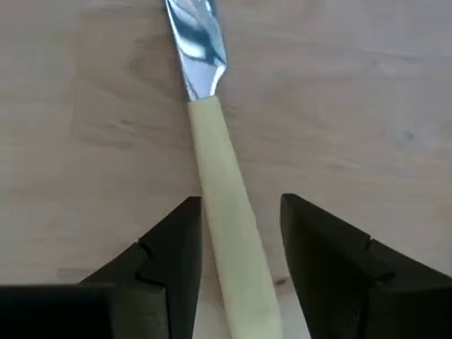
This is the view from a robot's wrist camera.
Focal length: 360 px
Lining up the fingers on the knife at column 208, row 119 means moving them 1cm to the left and 2cm up.
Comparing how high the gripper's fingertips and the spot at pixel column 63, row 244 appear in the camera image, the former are higher.
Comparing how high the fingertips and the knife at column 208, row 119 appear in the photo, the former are lower.
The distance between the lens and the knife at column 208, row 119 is 12cm.
